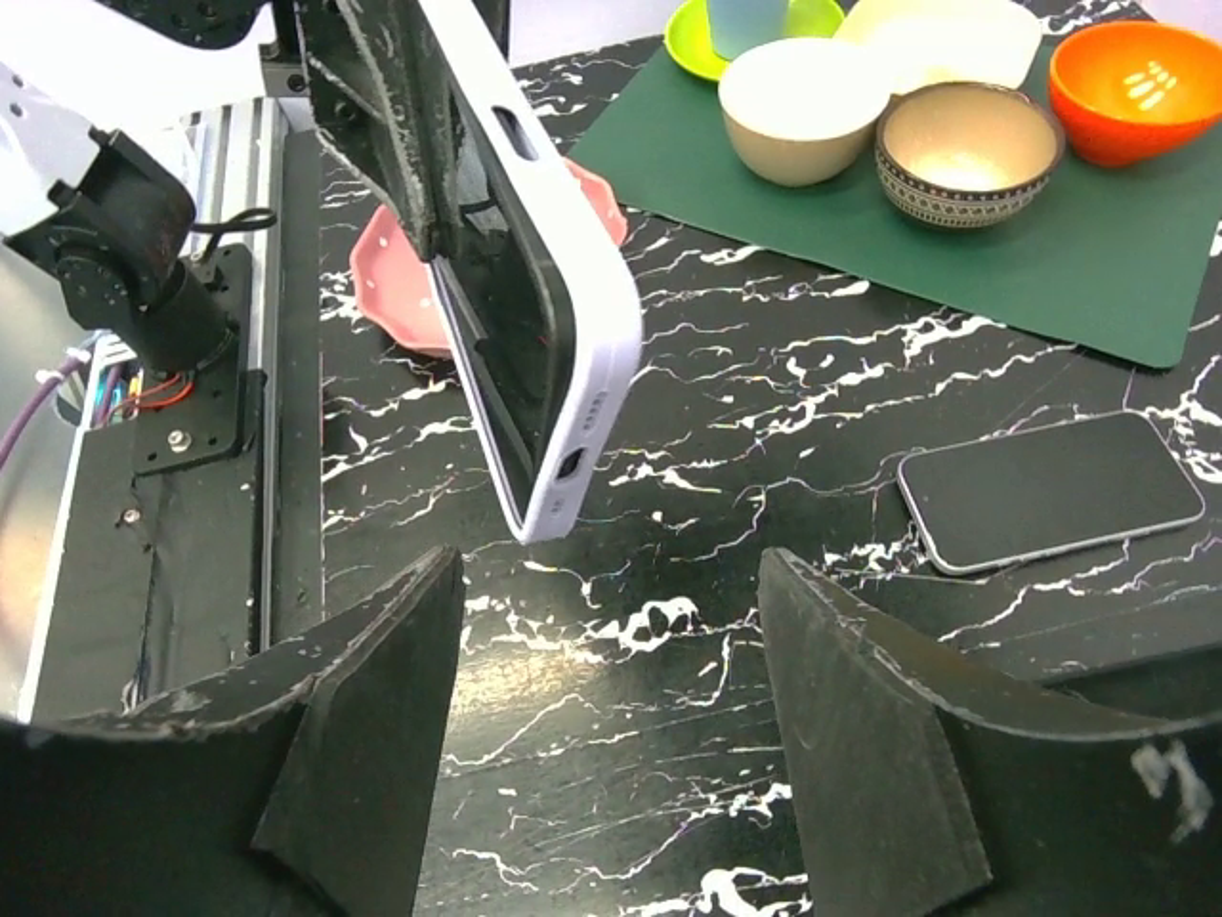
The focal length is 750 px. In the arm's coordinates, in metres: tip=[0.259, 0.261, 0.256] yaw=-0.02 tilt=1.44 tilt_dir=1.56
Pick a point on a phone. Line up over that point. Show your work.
Phone: pixel (1045, 491)
Where the gripper would land: (658, 785)
Error right in the image ≈ 0.213 m
Error up in the image ≈ 0.141 m
Image right, in the arm's axes = (cos(yaw), sin(yaw)) = (cos(-0.02), sin(-0.02)) = (1.000, -0.020)
Image up, in the arm's axes = (-sin(yaw), cos(yaw)) = (0.020, 1.000)
Move = error right * image right + error up * image up = 0.213 * (1.000, -0.020) + 0.141 * (0.020, 1.000) = (0.216, 0.137) m
Goal = tip + move = (0.259, 0.261) + (0.216, 0.137) = (0.475, 0.398) m
Distance to move = sqrt(0.216^2 + 0.137^2) = 0.256 m
Lined up before the move (within 0.02 m)? 0.256 >= 0.02, so no
